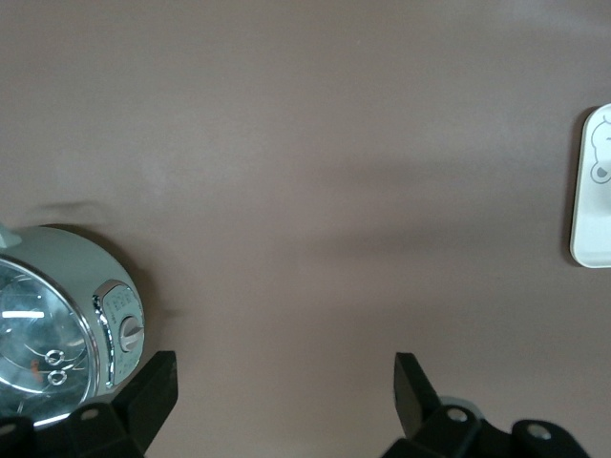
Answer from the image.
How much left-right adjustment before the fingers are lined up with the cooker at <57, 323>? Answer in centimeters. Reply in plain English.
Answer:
To line the gripper up with the cooker at <57, 323>, it needs to move 29.3cm left.
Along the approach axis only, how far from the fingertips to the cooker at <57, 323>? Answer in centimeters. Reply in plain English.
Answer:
The fingertips would come level with the cooker at <57, 323> after a forward move of 27.3cm.
